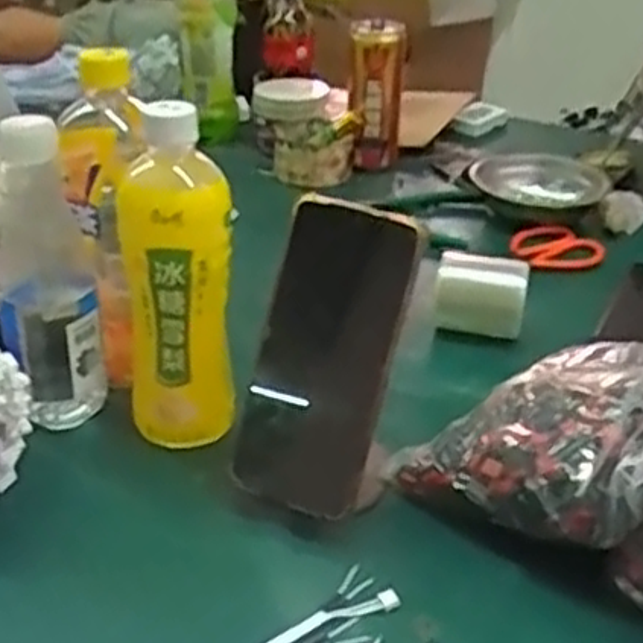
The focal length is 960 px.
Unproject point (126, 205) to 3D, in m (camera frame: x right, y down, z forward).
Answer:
(-0.103, -0.061, 0.507)

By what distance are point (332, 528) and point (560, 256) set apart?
406 millimetres

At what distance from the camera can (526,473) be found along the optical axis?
0.498 m

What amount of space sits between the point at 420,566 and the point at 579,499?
0.090 meters

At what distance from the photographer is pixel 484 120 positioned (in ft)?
3.673

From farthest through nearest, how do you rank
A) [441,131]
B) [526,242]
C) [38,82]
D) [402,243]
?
[38,82] > [441,131] > [526,242] > [402,243]

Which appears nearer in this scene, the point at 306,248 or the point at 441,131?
the point at 306,248

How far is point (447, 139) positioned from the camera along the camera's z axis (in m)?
1.080

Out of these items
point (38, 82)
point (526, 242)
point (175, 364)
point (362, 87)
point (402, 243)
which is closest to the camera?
point (402, 243)

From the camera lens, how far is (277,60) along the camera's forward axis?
111.4 centimetres

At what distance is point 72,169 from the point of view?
576 millimetres

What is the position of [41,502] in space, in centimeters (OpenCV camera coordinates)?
(-16.3, 10.5, 55.0)

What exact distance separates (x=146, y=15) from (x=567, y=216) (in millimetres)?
803

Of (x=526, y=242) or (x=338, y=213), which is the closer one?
(x=338, y=213)

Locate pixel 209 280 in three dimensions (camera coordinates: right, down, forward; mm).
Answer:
(-63, -23, 539)

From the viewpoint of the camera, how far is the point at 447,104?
1169mm

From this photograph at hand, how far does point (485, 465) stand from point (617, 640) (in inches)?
4.24

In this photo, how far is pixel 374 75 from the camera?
3.124ft

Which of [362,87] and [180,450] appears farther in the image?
[362,87]

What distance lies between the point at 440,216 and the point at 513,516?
18.75 inches

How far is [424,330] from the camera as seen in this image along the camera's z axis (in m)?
0.717

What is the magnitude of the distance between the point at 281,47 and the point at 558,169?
368mm

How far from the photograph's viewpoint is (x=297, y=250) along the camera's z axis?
52.6 cm
